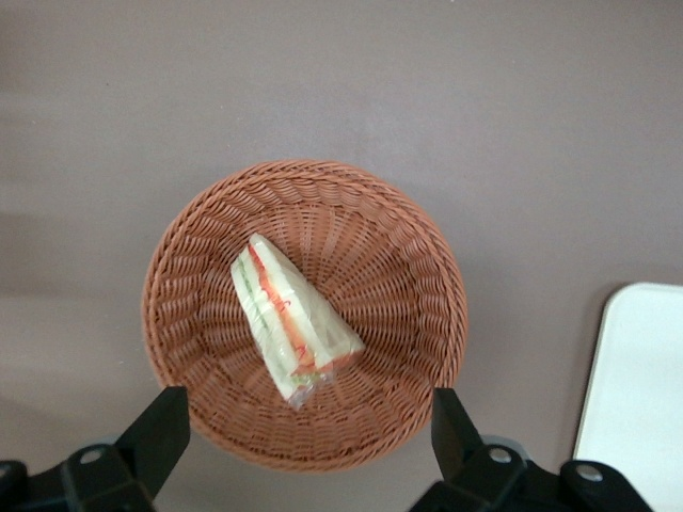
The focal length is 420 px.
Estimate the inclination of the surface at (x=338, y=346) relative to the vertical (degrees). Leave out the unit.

8

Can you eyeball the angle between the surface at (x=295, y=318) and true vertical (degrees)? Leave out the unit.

47

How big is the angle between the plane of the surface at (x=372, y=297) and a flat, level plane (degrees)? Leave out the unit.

6

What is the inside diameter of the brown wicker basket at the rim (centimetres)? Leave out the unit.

27.5

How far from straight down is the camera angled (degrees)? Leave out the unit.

9

